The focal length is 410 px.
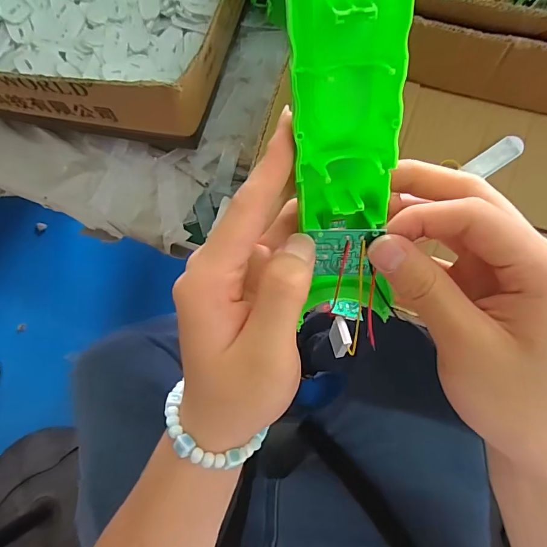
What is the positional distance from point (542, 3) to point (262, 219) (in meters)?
0.327

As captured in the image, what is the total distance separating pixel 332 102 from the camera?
6.21 inches

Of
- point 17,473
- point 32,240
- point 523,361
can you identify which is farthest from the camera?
point 32,240

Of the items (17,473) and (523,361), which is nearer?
(523,361)

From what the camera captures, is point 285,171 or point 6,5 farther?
point 6,5

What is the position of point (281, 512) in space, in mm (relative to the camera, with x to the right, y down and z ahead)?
(9, 257, 436)

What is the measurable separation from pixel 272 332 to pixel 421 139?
28.9 cm

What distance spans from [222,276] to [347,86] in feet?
0.285

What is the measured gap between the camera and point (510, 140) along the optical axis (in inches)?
13.88

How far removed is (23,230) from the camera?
1249 millimetres

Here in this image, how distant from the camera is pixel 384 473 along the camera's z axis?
1.531 feet

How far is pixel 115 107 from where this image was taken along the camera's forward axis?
0.343 metres

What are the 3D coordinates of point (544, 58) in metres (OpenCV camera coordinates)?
(0.205, -0.162, 0.306)

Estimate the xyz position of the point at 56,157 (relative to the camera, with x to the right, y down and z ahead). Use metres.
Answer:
(-0.221, -0.118, 0.413)

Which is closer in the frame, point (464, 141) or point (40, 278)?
point (464, 141)

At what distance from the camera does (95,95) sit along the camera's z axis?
332 mm

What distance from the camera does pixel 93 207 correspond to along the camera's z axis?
15.79 inches

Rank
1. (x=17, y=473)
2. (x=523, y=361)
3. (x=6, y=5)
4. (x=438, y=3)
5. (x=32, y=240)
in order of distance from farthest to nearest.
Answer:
(x=32, y=240)
(x=17, y=473)
(x=6, y=5)
(x=438, y=3)
(x=523, y=361)

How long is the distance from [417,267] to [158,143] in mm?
318

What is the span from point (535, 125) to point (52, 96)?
41.6 cm

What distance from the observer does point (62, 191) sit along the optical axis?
40.8 centimetres

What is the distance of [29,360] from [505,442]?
4.670ft

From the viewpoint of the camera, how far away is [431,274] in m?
0.171
